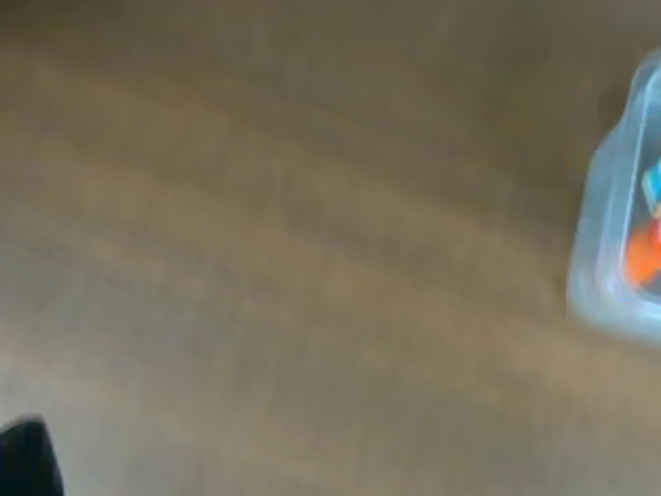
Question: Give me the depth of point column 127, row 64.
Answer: 0.433 meters.

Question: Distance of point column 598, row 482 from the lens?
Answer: 0.370 meters.

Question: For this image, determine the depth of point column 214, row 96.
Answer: 0.427 meters.

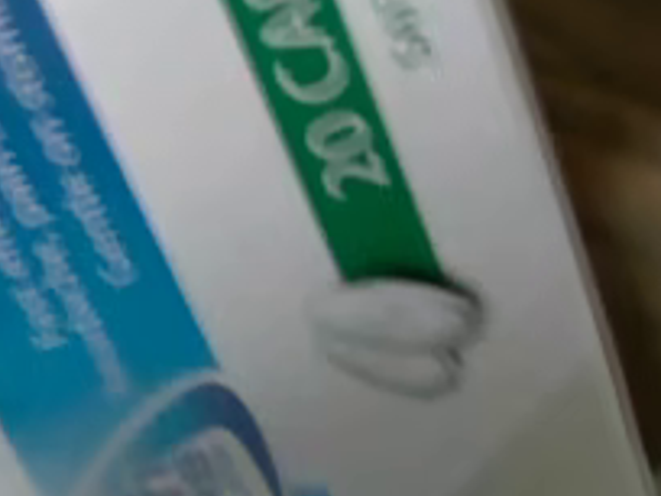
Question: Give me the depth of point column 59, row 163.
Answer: 0.062 meters.

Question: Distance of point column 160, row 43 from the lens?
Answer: 0.059 meters.

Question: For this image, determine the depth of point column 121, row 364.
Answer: 0.069 meters.

